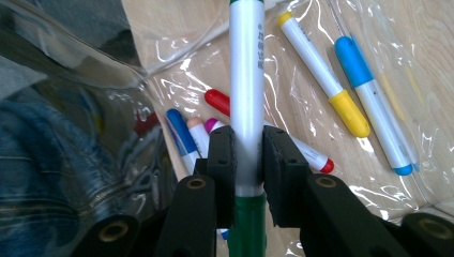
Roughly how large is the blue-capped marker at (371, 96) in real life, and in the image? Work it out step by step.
Actual size ≈ 13.4 cm
Edges: (342, 36), (409, 174)
Size in pixels = √((409 - 342)² + (174 - 36)²) = 153 px
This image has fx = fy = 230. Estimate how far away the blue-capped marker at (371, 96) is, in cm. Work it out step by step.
Depth = focal length · actual size / size in pixels = 230 · 13.4 / 153 = 20.1 cm
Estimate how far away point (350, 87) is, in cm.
21.5
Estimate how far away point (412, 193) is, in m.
0.212
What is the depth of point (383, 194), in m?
0.215
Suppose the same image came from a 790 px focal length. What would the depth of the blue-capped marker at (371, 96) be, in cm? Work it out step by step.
Depth = focal length · actual size / size in pixels = 790 · 13.4 / 153 = 69.2 cm
